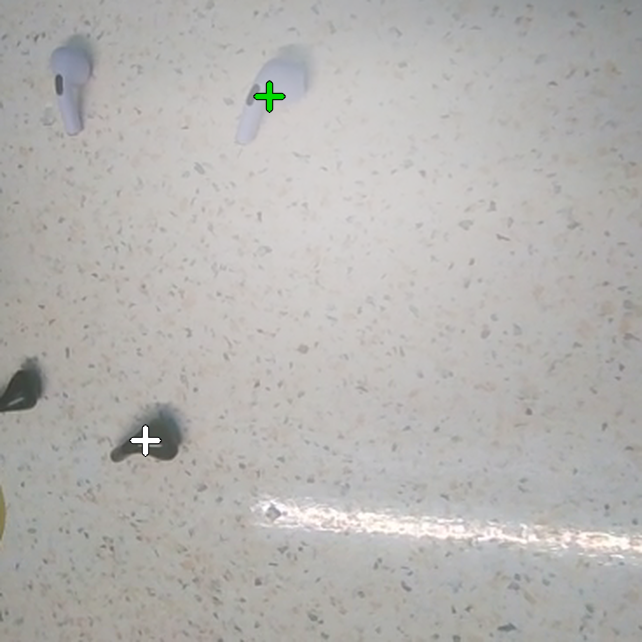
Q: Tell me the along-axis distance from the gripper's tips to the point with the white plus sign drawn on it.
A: Approximately 12.5 cm
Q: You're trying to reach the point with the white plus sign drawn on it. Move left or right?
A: Left
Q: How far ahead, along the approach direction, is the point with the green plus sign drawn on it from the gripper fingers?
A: Approximately 15.3 cm
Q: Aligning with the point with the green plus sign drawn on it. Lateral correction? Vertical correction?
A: 2.1 cm to the left and 1.2 cm up
